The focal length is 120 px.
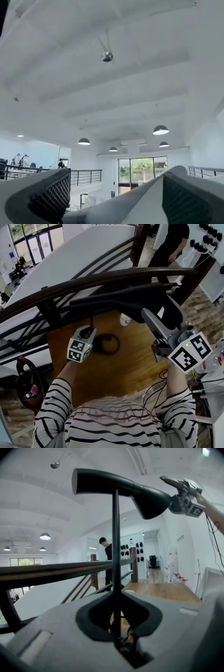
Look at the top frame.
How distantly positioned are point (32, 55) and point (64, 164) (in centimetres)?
590.9

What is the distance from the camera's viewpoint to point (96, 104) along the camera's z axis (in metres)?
4.685

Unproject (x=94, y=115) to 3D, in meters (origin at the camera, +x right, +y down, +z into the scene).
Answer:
(-0.757, 0.136, 5.134)

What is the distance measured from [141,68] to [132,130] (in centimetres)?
367.9

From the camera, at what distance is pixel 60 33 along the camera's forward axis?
2156 mm

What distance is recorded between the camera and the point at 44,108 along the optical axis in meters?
4.723

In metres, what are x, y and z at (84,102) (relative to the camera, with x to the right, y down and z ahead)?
(-1.070, -0.368, 4.540)

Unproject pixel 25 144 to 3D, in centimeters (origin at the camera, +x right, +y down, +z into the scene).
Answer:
(-517.0, 193.2, 623.0)

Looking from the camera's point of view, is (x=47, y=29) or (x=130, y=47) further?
(x=130, y=47)

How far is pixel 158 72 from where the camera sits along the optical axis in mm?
3168

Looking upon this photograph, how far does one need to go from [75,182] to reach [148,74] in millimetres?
6502

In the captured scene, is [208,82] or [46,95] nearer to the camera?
[208,82]

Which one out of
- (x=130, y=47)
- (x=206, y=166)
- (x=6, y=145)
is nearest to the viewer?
(x=130, y=47)

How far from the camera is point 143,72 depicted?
321.7 cm

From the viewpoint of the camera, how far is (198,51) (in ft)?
7.290

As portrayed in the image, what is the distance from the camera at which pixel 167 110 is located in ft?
15.372

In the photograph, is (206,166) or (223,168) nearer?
(223,168)

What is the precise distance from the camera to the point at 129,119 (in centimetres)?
535.0

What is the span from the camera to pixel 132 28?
2.103 m

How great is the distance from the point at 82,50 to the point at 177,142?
21.602 feet

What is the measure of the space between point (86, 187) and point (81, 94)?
18.502 feet

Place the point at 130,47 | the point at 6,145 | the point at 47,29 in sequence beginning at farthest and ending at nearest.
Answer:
the point at 6,145
the point at 130,47
the point at 47,29

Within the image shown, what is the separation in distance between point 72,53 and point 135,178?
732.8 centimetres
